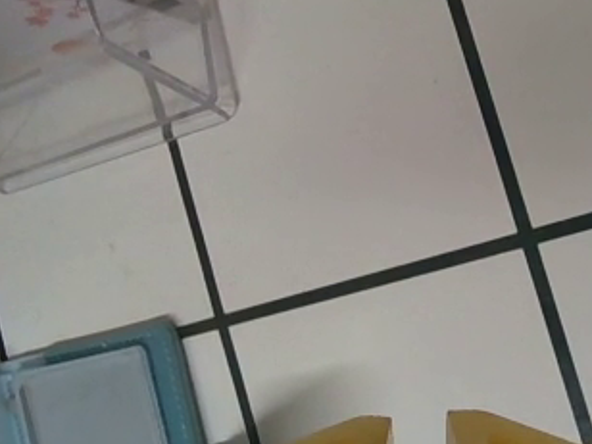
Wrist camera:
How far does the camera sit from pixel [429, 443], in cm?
The estimated depth of pixel [429, 443] from the camera is 20.6 centimetres.
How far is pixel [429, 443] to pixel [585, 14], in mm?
From pixel [429, 443] to pixel [585, 14] it is 119 millimetres.
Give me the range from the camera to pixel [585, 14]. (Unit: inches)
Pixel [585, 14] is at a depth of 6.8 inches.
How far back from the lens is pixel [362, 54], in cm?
The distance between the lens and pixel [362, 54] is 20.4 centimetres.
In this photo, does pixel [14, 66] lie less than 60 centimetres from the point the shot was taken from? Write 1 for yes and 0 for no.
1
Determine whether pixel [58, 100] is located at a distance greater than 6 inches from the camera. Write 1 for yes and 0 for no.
1
